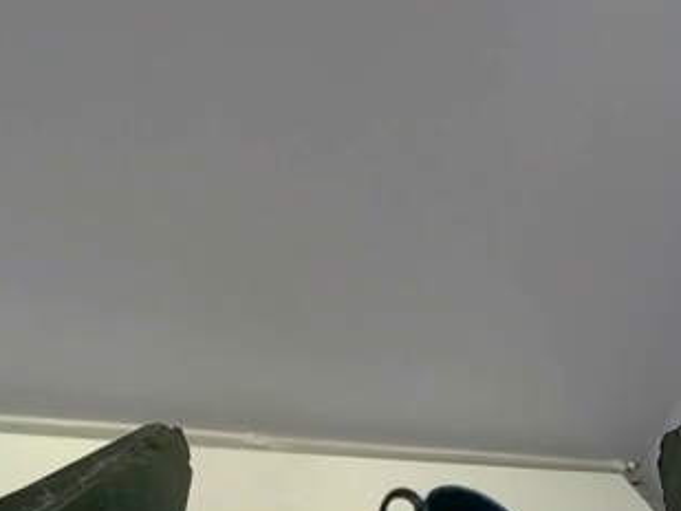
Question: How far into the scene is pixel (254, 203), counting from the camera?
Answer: about 762 millimetres

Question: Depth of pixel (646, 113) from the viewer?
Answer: about 841 millimetres

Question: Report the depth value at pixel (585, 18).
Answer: about 772 millimetres

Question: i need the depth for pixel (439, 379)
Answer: about 924 millimetres

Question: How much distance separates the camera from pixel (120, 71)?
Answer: about 681 millimetres

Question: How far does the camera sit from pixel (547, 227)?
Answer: about 872 millimetres

